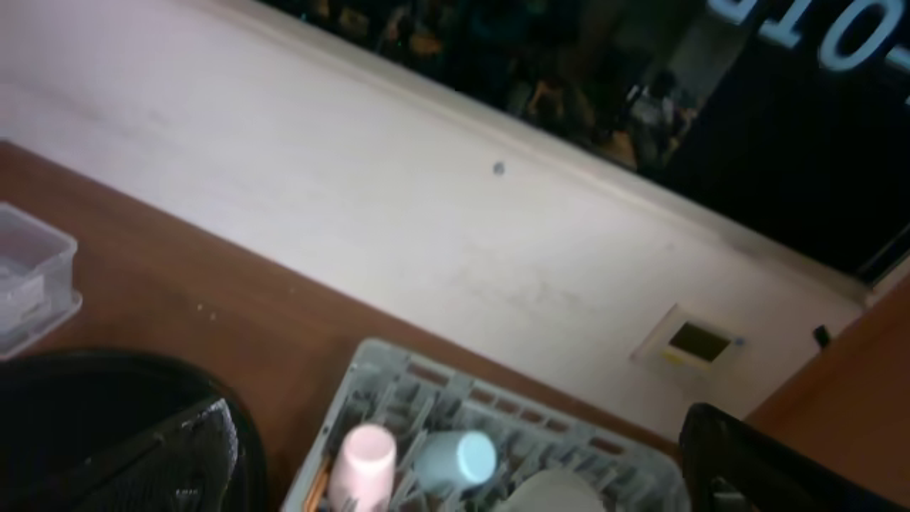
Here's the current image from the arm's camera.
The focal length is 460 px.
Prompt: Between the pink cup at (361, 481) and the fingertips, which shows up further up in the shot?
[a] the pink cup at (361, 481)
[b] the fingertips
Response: b

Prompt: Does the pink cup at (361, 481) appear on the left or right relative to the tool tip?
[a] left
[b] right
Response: a

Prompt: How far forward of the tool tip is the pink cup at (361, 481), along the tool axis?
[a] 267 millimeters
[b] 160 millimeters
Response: a

